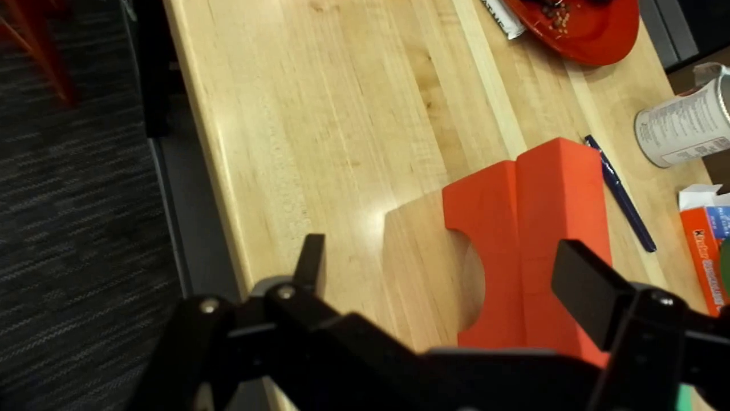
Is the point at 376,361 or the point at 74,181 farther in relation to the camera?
the point at 74,181

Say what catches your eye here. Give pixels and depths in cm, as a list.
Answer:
- red arch (501, 245): 28.6 cm
- pen (622, 197): 44.2 cm
- bench (343, 125): 33.5 cm

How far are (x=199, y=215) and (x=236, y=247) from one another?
1.060 metres

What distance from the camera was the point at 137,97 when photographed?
1287 millimetres

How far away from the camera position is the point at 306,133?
32.0cm

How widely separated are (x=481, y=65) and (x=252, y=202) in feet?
0.901

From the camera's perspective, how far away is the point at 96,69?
1.267 metres

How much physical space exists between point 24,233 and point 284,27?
1.112 m

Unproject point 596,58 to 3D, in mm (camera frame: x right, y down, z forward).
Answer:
(265, -169, 479)

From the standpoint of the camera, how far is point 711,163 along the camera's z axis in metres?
2.372

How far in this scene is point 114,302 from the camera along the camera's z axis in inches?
43.93

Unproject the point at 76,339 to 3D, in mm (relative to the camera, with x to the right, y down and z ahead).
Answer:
(-731, 339, 1057)

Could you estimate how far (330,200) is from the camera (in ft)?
1.027

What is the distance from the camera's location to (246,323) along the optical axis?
0.358 ft

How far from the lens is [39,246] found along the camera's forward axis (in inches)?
42.36

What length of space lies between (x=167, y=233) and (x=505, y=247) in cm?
114.8

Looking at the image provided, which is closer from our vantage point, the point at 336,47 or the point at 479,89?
the point at 336,47

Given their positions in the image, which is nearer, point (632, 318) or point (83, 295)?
point (632, 318)
